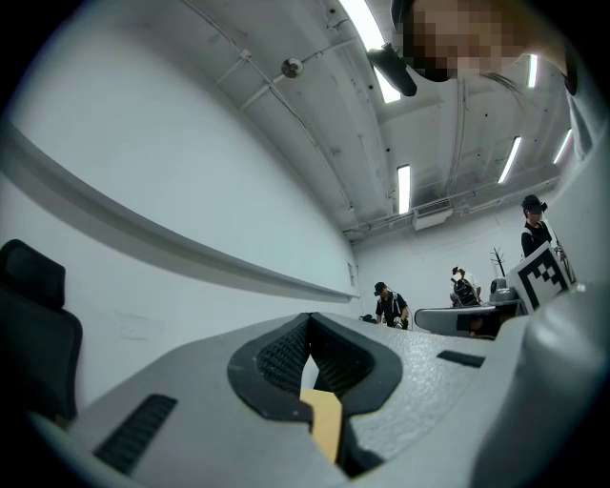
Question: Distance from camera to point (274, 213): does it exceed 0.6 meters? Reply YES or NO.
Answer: YES.

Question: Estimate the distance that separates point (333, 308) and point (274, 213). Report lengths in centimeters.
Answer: 185.0 centimeters.

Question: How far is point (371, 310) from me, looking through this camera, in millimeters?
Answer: 3481 millimeters.

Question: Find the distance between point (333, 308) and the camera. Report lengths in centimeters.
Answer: 230.1 centimeters.

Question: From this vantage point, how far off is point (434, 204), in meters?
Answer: 2.711 meters.

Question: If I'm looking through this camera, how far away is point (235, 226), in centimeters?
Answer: 91.4 centimeters.

